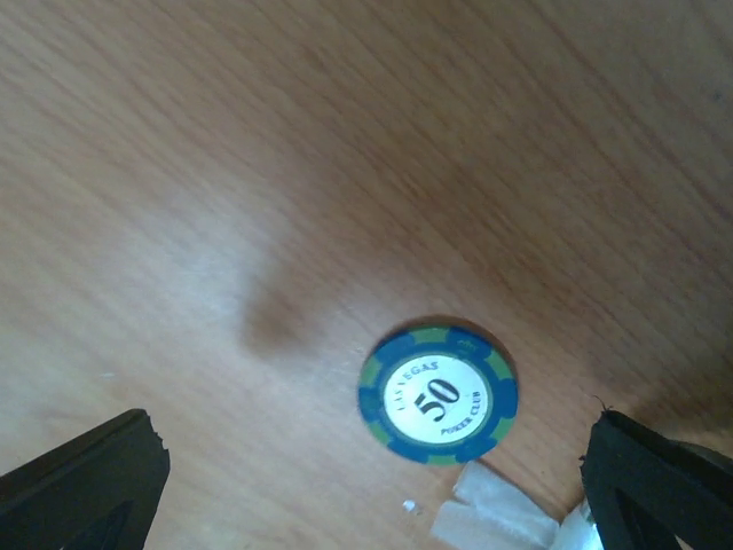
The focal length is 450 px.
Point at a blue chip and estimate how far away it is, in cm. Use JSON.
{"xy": [439, 395], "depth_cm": 11.3}
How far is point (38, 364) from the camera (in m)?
0.131
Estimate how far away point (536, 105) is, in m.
0.092
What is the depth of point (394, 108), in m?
0.096
